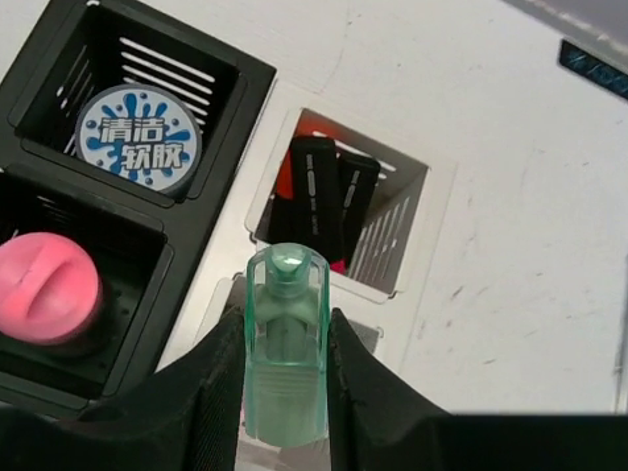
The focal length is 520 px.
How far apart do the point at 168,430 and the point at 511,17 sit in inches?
20.99

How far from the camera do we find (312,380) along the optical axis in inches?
5.96

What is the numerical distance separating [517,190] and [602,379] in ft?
0.579

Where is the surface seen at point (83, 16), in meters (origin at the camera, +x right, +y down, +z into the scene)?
(-0.107, -0.101, 0.242)

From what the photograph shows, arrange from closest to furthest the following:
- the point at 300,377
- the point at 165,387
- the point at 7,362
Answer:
the point at 165,387 < the point at 300,377 < the point at 7,362

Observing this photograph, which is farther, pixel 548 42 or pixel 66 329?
pixel 548 42

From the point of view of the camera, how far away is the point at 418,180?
0.283m

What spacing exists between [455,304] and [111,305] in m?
0.257

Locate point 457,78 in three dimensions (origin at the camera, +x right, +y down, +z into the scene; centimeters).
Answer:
(12.6, -13.8, 46.4)

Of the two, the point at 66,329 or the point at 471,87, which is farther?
the point at 471,87

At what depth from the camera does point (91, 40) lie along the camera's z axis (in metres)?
0.259

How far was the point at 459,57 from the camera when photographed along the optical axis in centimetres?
47.1

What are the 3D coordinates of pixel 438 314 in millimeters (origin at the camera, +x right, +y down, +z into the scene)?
(97, 62, 402)

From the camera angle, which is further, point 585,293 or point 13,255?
point 585,293

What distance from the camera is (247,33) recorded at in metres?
0.414

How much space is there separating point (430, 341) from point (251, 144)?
0.225m

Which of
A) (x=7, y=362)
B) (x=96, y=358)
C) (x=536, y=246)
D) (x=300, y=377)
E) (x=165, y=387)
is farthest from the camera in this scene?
(x=536, y=246)

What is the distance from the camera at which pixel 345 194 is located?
0.292 meters

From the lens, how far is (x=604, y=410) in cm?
42.7

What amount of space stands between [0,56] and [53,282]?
0.245m

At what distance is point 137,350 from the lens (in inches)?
8.41

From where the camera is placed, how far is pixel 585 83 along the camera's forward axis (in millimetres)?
508

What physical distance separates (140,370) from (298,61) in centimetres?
29.2
